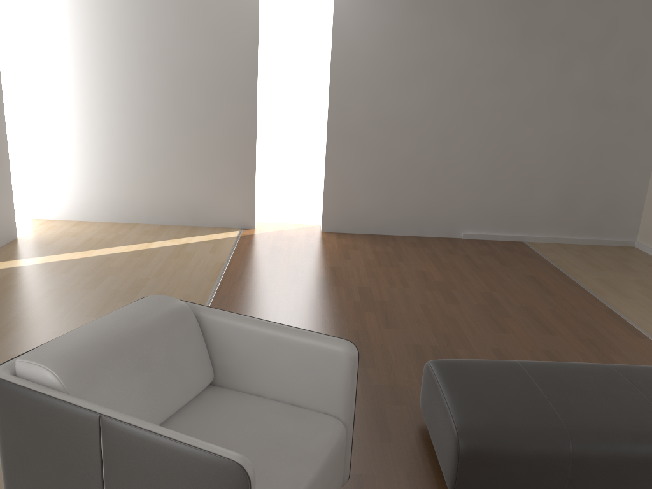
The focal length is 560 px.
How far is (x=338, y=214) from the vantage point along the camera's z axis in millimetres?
5912

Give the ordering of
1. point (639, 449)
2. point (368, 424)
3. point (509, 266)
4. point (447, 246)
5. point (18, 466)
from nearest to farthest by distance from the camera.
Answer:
point (18, 466) → point (639, 449) → point (368, 424) → point (509, 266) → point (447, 246)

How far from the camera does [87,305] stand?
12.5 feet

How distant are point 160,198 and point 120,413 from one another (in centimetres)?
456

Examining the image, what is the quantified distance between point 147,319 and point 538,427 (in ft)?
4.88

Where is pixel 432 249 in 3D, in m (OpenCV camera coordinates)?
(1.04, 0.05, 5.55)

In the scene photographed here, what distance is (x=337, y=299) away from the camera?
4143 mm

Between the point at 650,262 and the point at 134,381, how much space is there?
5.33m

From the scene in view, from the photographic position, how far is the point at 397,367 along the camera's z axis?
321 centimetres

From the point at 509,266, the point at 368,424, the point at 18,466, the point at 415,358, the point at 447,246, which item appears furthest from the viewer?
the point at 447,246

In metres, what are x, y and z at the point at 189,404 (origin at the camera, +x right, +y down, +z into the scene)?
(-0.50, 0.59, 2.08)

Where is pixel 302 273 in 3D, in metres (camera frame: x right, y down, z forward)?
(-0.20, 0.24, 4.65)

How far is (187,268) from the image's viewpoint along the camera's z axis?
182 inches

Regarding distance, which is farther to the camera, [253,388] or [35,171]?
[35,171]

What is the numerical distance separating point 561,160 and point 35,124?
5.30 metres

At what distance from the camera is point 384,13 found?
5372 mm

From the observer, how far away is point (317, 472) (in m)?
1.79

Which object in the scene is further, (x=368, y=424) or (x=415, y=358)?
(x=415, y=358)

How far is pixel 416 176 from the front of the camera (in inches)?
229

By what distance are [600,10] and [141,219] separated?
4.98 meters

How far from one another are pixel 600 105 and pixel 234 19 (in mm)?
3712

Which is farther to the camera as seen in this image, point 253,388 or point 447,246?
point 447,246

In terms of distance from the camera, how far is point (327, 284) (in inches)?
174
